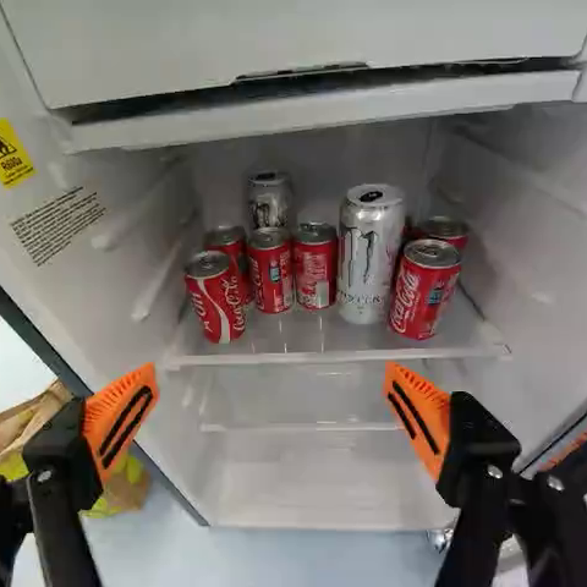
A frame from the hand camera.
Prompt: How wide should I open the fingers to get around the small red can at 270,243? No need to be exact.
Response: 5 centimeters

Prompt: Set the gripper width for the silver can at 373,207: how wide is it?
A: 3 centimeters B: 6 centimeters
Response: B: 6 centimeters

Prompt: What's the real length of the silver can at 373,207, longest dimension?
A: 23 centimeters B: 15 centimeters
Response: B: 15 centimeters

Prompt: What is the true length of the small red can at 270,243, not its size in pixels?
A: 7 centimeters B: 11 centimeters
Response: B: 11 centimeters

